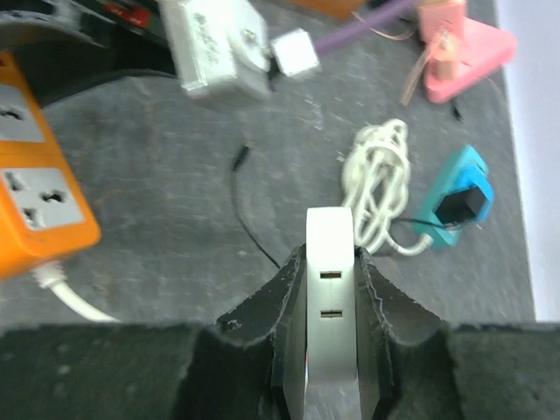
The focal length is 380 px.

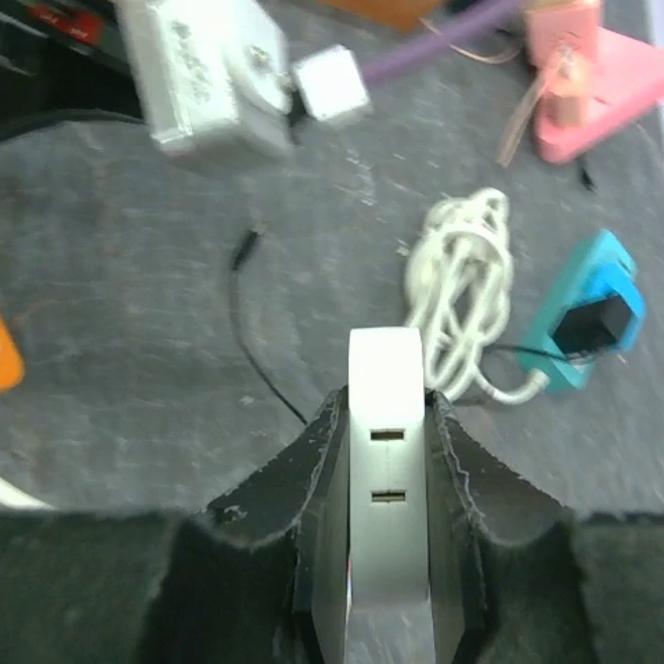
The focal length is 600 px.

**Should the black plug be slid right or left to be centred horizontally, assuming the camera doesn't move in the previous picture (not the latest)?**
left

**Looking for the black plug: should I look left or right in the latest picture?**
right

